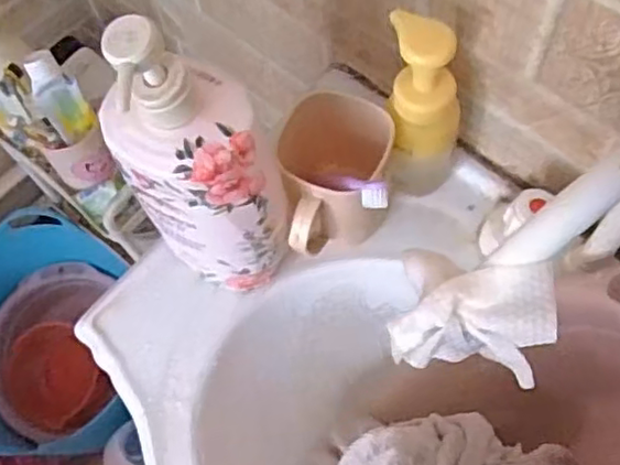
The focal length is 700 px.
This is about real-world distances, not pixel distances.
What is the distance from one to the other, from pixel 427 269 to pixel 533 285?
54 millimetres

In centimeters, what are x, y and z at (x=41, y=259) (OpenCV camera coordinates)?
(-47.5, 4.8, 124.5)

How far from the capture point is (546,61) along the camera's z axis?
1.565 ft

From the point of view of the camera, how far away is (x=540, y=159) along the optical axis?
0.568m

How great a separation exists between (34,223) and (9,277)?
11.1 centimetres

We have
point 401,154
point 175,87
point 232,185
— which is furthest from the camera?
point 401,154

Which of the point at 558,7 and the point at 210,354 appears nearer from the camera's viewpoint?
the point at 558,7

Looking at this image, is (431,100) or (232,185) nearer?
(232,185)

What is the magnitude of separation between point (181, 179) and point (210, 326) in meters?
0.214

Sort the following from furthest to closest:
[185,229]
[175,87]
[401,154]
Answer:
1. [401,154]
2. [185,229]
3. [175,87]

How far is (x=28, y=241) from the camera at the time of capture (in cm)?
121.6

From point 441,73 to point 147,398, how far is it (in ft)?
1.099

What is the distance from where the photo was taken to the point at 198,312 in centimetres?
59.1

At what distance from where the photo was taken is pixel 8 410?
3.952 feet

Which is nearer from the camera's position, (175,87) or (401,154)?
(175,87)

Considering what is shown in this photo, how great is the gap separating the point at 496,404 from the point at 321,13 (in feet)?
1.215

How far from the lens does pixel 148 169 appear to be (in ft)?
1.344

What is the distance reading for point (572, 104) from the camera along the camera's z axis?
0.486 metres

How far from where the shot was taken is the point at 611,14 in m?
0.410

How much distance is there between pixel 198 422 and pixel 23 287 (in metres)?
0.800

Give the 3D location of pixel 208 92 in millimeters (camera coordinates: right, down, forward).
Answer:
(-60, -83, 414)

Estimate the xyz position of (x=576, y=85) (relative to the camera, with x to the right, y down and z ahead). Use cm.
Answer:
(18.1, -10.0, 47.2)

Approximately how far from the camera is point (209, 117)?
40.4cm
